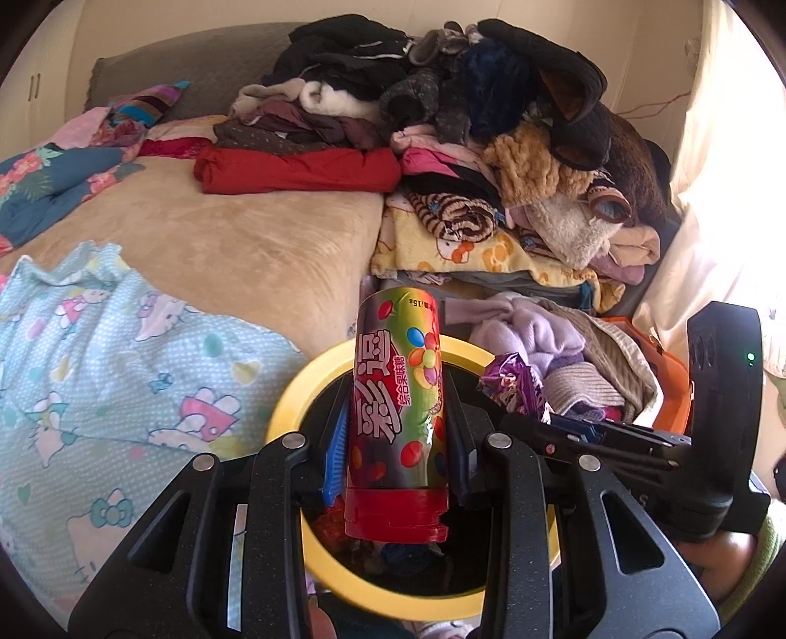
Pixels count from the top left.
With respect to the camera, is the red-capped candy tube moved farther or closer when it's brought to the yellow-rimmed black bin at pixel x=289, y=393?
farther
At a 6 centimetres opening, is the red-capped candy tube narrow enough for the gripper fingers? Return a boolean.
true
